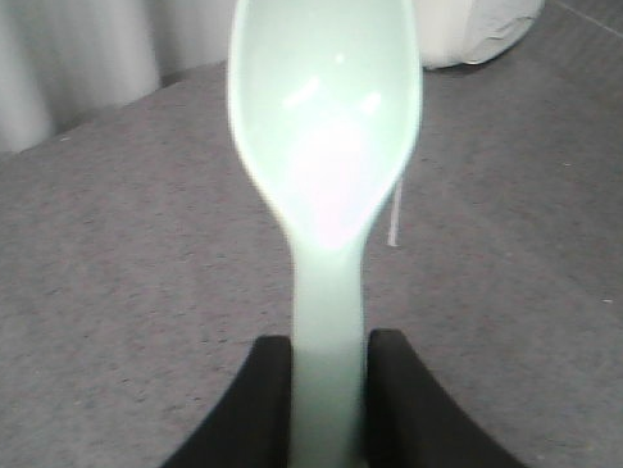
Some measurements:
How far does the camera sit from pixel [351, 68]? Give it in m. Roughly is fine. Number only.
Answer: 0.14
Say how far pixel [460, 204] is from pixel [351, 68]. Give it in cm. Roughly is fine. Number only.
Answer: 47
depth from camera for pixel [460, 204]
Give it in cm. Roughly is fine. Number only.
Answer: 59
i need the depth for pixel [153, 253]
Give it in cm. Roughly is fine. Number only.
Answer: 55
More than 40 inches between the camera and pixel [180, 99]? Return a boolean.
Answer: false
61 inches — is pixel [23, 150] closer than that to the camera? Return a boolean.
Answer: true
